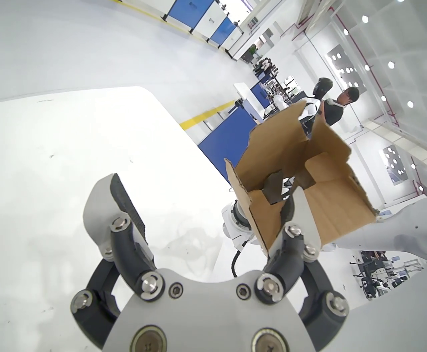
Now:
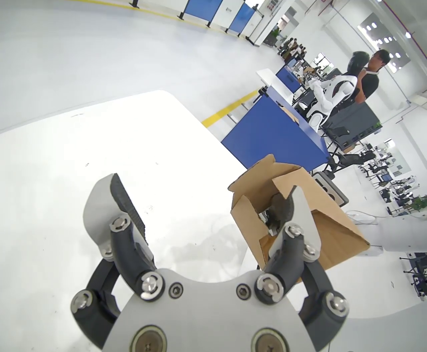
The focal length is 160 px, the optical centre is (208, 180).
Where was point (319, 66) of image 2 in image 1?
[288, 87]
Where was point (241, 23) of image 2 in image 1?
[222, 36]
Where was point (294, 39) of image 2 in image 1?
[268, 59]
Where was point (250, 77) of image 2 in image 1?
[227, 88]
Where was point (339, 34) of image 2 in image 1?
[308, 60]
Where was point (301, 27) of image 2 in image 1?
[275, 49]
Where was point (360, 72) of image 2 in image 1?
[323, 96]
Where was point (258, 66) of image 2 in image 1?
[235, 79]
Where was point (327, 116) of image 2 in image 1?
hidden
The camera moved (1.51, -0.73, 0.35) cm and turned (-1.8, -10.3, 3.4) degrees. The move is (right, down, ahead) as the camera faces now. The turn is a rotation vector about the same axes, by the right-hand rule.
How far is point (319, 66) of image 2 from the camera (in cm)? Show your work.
Match in image 1: (288, 87)
Lens distortion: too large to triangulate
Depth by eye ≈ 547.4 cm
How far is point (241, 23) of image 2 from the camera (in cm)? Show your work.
Match in image 1: (222, 36)
Lens distortion: too large to triangulate
Depth by eye ≈ 463.2 cm
